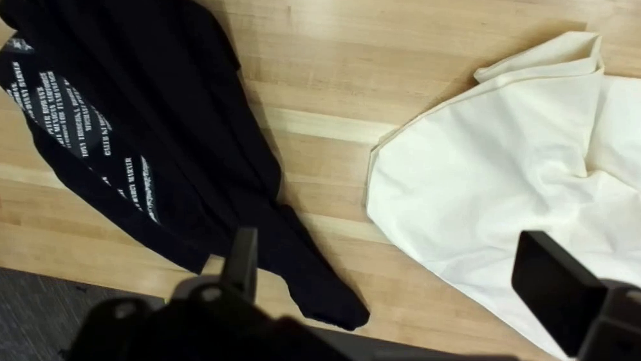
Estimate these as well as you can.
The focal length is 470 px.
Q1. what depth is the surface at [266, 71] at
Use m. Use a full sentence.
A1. The depth of the surface at [266, 71] is 0.477 meters.

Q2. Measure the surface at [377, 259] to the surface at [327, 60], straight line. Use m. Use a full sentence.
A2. The surface at [377, 259] and the surface at [327, 60] are 0.256 meters apart.

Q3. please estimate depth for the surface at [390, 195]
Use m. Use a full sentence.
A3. The surface at [390, 195] lies at roughly 0.525 meters from the camera.

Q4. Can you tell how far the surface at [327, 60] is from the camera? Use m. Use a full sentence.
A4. In this image, the depth of the surface at [327, 60] is roughly 0.462 meters.

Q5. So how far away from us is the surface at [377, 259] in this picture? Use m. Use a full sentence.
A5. Relative to the camera, the surface at [377, 259] sits at a depth of 0.587 meters.

